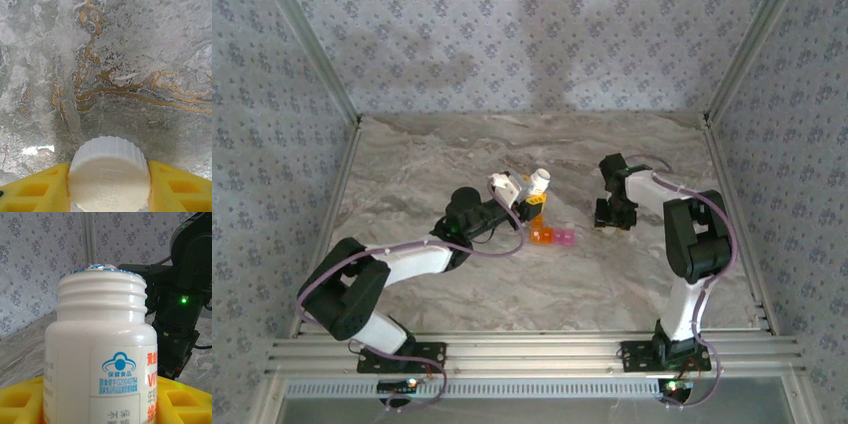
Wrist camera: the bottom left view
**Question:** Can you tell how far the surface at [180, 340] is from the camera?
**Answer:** 24.4 centimeters.

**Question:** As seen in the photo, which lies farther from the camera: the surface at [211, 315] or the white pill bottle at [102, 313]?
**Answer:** The surface at [211, 315].

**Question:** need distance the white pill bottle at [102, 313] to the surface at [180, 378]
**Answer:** 36.3 centimeters.

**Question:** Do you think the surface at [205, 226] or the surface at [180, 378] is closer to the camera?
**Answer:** The surface at [205, 226].

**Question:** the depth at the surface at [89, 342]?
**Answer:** 5.1 centimeters.

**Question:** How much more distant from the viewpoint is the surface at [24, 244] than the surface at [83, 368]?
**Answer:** 46.4 centimeters.

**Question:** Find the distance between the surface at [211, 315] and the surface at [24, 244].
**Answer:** 66.3 centimeters.

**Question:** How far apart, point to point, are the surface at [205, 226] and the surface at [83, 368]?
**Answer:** 19.2 centimeters.

